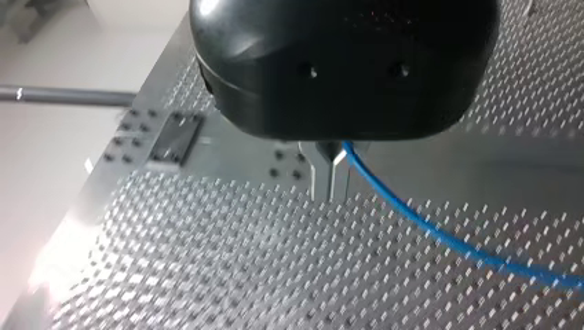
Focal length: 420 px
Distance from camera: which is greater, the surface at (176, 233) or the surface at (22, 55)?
the surface at (22, 55)

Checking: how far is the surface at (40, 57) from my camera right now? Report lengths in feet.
6.7 feet

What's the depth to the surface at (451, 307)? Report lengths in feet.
1.3 feet

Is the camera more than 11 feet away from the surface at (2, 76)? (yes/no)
no

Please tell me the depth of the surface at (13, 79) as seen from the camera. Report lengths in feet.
6.4 feet

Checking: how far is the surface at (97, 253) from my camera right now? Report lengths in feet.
1.6 feet

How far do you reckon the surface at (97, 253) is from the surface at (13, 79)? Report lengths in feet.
6.2 feet

